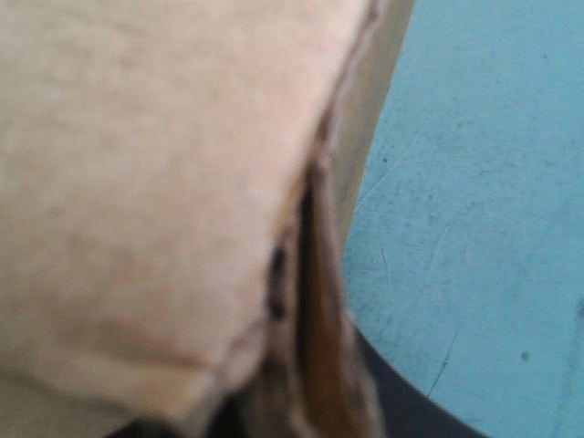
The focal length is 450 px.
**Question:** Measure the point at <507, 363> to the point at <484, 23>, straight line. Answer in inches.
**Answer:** Straight line: 7.4 inches.

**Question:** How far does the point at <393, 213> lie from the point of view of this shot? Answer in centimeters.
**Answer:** 23.5 centimeters or so.

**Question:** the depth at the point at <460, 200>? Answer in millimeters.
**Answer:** Approximately 236 millimeters.

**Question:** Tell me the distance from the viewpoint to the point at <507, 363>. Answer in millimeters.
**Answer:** Close to 211 millimeters.

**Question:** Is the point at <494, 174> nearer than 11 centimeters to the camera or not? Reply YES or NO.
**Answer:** NO

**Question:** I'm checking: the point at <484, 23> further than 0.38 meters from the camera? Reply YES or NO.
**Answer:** NO

